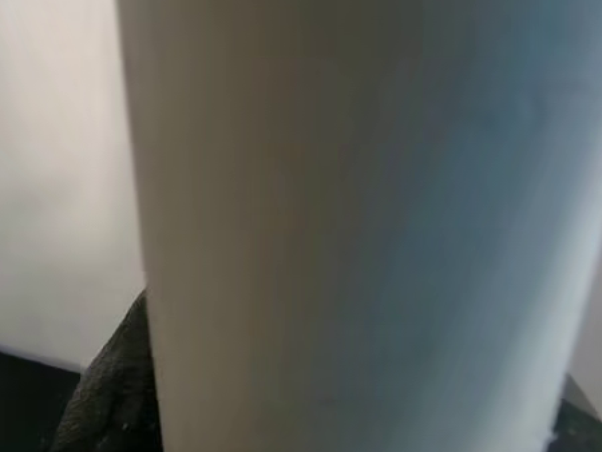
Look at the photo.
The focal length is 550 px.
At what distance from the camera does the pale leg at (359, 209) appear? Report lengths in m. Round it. 0.05 m or so.
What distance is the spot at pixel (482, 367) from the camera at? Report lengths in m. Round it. 0.06 m, roughly.
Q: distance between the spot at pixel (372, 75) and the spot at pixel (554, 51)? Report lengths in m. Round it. My estimate is 0.03 m.
